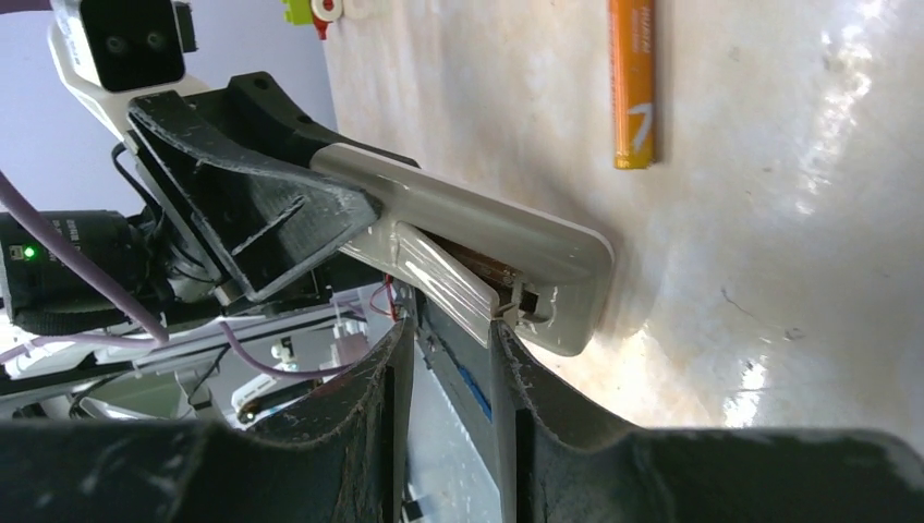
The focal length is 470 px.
What is the projected distance from the fingertips to the orange battery at [630, 40] along the approach direction? Report lengths in mm. Digits only.

36

Looking down from my wrist, is the orange battery at [630, 40] off to my left? Write 1 for yes and 0 for no.

0

